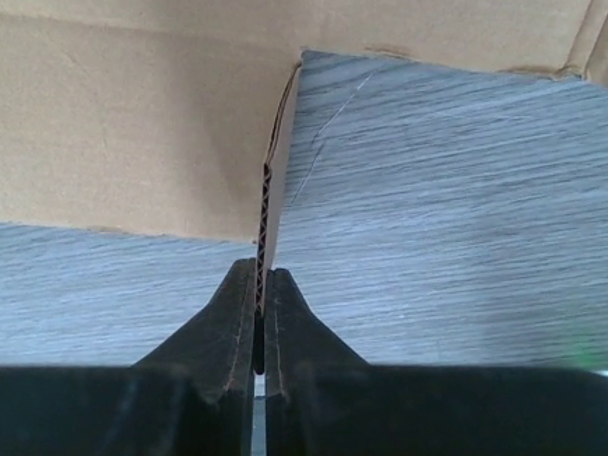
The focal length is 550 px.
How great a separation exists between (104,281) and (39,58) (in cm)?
8.4

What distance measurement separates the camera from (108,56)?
13.9 centimetres

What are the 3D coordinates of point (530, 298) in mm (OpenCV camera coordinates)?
(75, 23, 187)

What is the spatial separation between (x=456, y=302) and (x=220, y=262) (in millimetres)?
82

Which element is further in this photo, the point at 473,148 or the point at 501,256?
the point at 501,256

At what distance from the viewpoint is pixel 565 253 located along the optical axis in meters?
0.17

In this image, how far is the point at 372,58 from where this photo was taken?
0.448 feet

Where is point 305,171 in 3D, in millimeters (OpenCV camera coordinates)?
(0, -17, 161)

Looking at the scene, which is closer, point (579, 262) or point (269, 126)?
point (269, 126)

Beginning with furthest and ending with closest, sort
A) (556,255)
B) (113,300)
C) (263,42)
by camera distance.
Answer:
(113,300) > (556,255) > (263,42)

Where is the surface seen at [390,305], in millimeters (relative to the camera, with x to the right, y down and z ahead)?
(30, 27, 193)

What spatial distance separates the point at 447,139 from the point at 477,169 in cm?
1.4

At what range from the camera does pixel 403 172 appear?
16.0 cm

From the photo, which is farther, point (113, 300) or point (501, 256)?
point (113, 300)

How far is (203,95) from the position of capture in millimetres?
144

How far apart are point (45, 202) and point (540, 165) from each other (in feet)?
0.49

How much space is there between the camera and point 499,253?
0.18 metres

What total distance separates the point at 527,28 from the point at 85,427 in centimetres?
13.3

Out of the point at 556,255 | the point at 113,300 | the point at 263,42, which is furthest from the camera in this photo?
the point at 113,300

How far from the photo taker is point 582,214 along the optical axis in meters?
0.17

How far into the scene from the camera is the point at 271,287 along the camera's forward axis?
125mm

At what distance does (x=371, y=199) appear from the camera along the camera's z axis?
0.17 m
